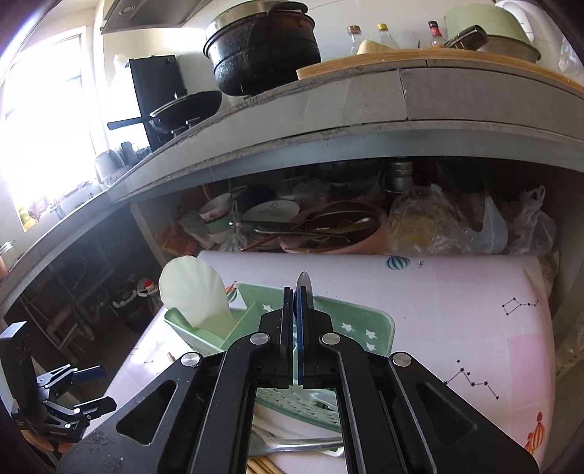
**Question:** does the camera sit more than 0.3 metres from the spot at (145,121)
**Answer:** yes

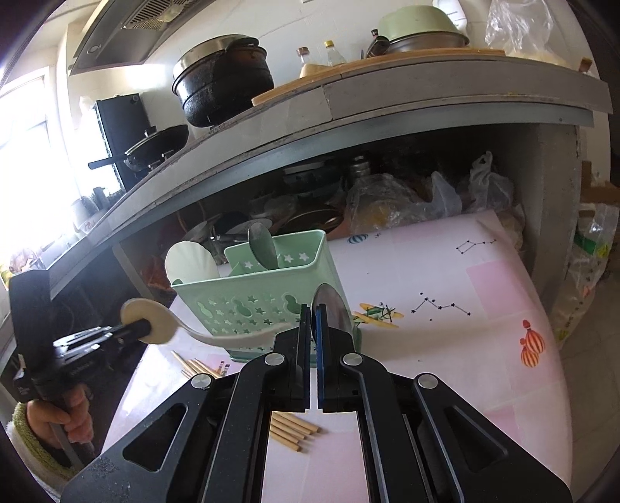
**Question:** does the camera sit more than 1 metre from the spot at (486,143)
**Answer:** no

